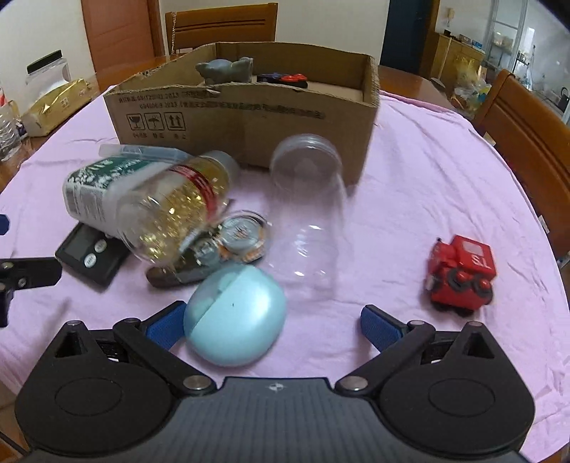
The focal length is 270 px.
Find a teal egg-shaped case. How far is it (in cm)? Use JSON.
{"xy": [237, 317], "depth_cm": 12.4}
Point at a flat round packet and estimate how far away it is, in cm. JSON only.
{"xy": [242, 233], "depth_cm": 17.1}
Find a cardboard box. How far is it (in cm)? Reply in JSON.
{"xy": [249, 118], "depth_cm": 18.6}
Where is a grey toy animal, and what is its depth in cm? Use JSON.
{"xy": [228, 69], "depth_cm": 29.0}
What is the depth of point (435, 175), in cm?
23.5
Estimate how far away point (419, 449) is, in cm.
3.3
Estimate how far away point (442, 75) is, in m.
2.498
